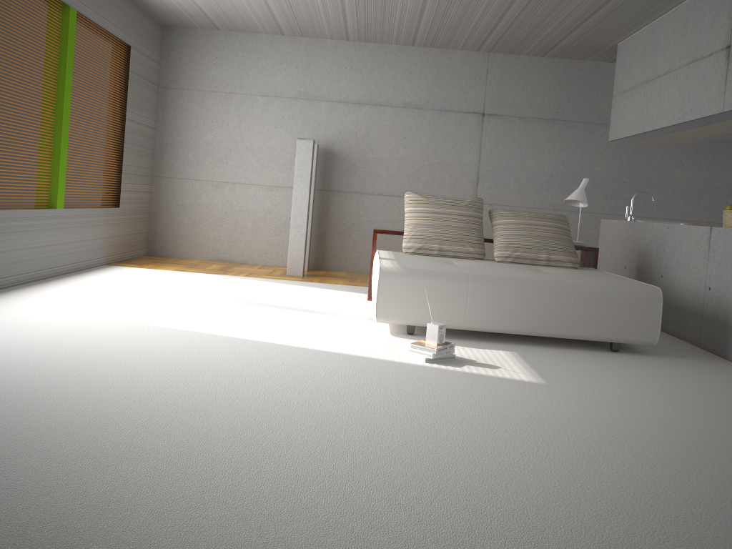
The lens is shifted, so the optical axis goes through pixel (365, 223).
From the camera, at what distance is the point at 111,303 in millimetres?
5054

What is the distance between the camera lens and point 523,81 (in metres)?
8.60

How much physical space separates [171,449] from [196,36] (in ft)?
23.9

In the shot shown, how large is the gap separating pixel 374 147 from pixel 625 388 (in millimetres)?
5472

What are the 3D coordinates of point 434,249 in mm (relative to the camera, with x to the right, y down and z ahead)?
(642, 237, 5941)

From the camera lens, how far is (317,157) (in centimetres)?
837

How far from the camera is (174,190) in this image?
8.68 m

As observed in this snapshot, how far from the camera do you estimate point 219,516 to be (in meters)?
1.89

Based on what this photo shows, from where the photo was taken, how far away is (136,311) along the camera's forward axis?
4824mm

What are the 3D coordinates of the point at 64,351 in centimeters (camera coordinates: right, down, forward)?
(-169, 72, 355)

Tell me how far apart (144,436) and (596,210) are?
24.5 feet

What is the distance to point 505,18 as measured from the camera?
7052 millimetres

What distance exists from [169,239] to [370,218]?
9.16 ft

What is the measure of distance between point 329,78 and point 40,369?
20.3ft

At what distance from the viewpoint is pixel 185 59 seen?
8.61 m

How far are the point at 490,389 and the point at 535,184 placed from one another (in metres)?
5.59

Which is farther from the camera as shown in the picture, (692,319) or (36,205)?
(36,205)

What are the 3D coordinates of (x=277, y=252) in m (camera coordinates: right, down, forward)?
(-1.21, 0.40, 8.70)

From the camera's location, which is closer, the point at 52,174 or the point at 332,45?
the point at 52,174

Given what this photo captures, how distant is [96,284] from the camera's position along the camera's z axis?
232 inches

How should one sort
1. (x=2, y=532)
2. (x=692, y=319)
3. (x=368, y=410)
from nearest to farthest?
(x=2, y=532) → (x=368, y=410) → (x=692, y=319)

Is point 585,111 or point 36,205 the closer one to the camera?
point 36,205

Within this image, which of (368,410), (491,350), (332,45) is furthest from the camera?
(332,45)
